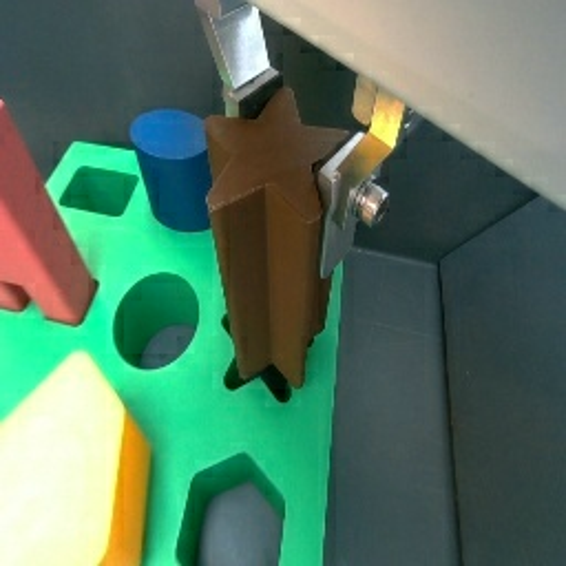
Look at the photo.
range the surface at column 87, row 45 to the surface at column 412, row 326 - 307 millimetres
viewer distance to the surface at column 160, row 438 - 181 millimetres
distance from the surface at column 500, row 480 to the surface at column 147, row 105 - 325 millimetres
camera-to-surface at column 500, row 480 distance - 199 millimetres
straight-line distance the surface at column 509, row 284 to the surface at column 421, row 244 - 72 millimetres
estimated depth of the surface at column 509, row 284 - 240 millimetres
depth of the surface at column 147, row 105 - 289 millimetres
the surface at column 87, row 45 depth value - 270 millimetres
